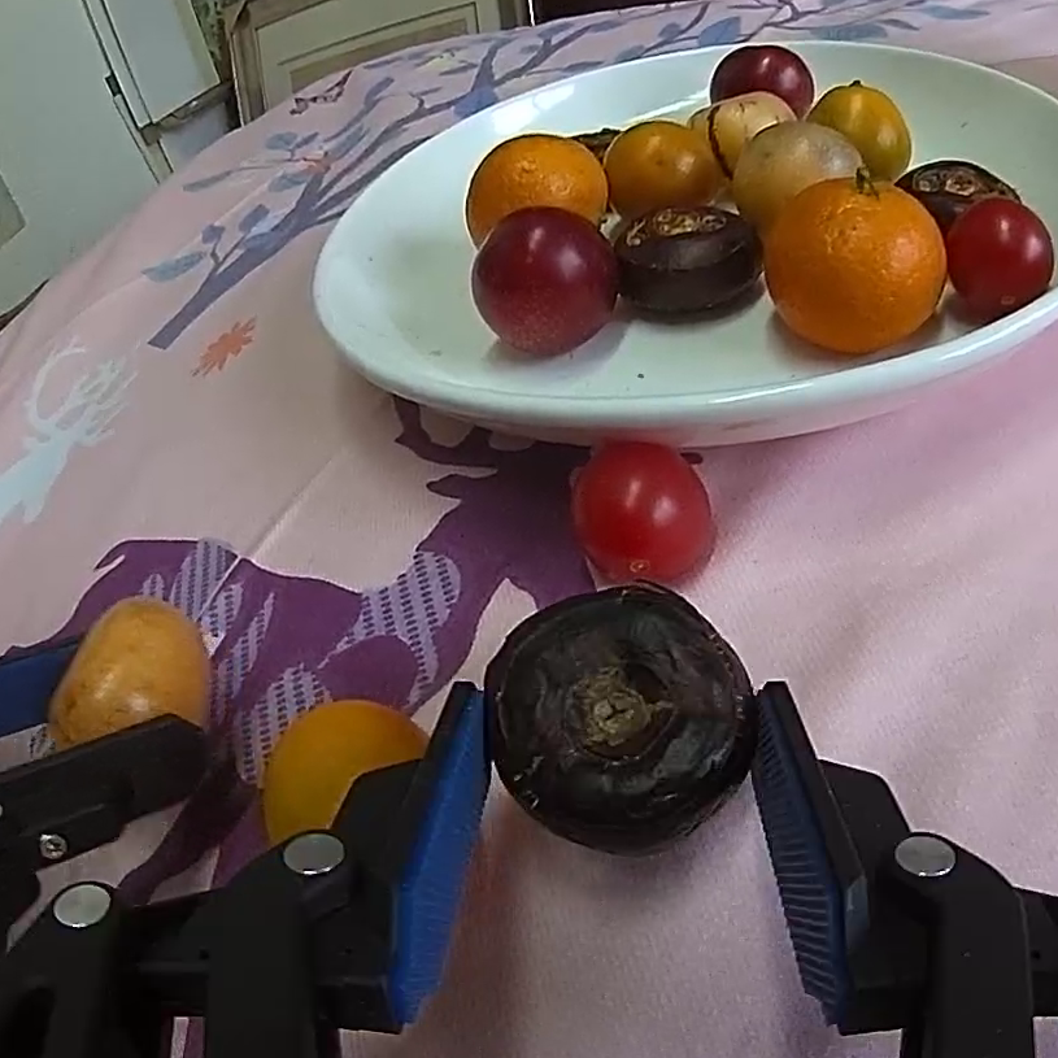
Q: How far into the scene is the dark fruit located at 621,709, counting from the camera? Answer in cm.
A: 11
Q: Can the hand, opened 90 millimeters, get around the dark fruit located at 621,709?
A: Yes
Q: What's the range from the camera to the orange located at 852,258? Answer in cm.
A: 17
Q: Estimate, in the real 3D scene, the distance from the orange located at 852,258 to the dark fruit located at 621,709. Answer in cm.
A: 11
